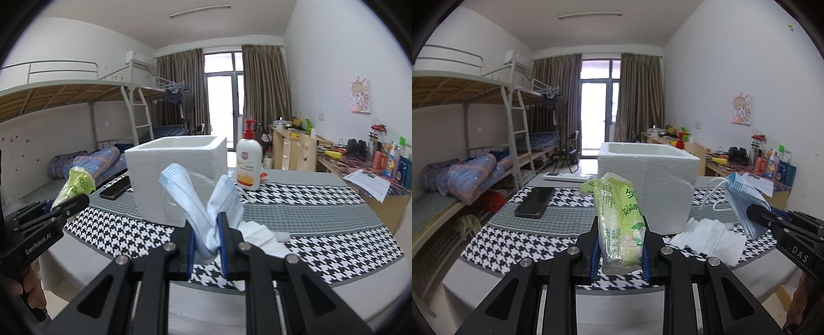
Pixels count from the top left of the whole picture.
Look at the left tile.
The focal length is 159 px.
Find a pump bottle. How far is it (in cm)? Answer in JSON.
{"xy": [248, 164], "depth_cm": 41.6}
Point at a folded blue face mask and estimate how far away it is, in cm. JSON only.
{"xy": [205, 232], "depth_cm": 9.7}
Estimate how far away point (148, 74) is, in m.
3.263
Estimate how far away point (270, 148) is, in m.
2.789
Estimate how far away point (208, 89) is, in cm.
348.6
